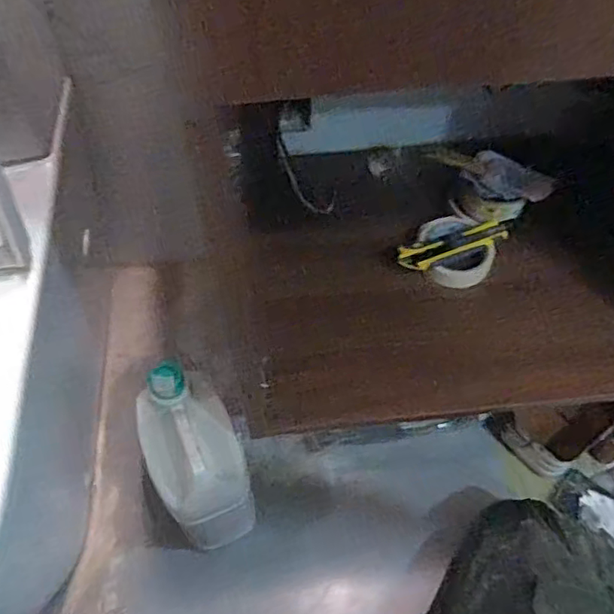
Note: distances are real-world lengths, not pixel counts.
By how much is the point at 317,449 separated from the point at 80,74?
2.036 ft

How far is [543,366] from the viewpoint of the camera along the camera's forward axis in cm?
83.8

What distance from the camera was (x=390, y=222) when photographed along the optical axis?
873 millimetres

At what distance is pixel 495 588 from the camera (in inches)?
26.08

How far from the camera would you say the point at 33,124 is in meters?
0.60

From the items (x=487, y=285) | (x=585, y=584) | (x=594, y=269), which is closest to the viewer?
(x=585, y=584)

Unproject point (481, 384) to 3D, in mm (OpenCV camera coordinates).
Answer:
(259, 116, 877)

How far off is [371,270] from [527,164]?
256mm

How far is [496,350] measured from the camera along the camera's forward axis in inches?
33.78

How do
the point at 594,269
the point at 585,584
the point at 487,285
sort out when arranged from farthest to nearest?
the point at 487,285 > the point at 594,269 > the point at 585,584

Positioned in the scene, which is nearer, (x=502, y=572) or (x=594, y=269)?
(x=502, y=572)

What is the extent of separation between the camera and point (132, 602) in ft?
2.61

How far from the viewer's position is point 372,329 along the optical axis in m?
0.89

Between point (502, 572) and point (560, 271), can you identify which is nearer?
point (502, 572)

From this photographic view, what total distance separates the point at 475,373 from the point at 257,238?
0.38m

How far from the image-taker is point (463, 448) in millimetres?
899

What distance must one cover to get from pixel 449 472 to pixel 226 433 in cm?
38.4

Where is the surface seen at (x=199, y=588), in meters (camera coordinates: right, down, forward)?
(-0.150, 0.394, 0.827)

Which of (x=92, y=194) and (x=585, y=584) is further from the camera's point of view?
(x=92, y=194)

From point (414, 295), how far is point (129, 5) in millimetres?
543

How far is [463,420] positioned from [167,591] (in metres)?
0.49

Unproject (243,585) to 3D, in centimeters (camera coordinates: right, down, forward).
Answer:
(-9.0, 39.6, 83.9)

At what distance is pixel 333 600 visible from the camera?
32.57 inches
